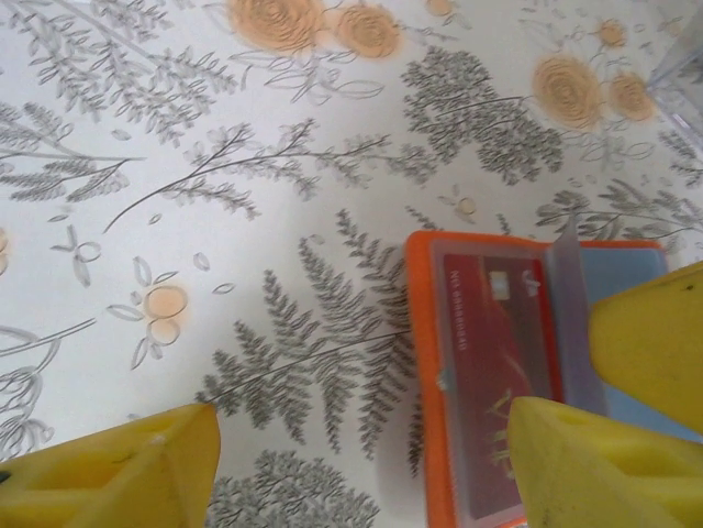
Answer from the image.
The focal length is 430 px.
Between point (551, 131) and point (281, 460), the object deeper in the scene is point (551, 131).
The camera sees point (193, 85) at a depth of seventeen centimetres.
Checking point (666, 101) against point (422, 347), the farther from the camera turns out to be point (666, 101).
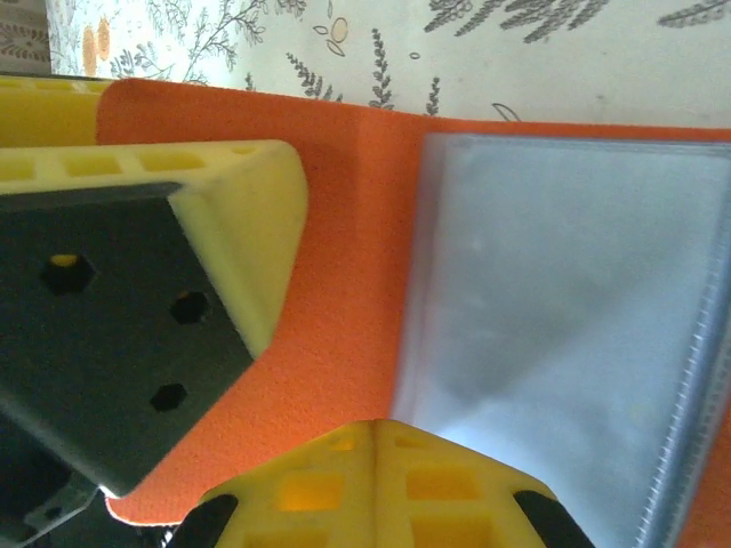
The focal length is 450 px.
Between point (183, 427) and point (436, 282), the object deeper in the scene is point (436, 282).
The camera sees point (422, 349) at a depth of eleven centimetres.
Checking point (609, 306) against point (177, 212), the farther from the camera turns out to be point (609, 306).
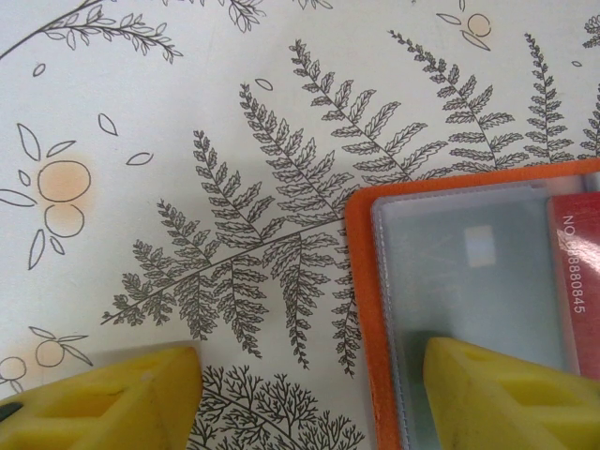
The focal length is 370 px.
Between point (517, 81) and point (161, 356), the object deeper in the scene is point (517, 81).
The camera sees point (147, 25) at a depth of ten centimetres.
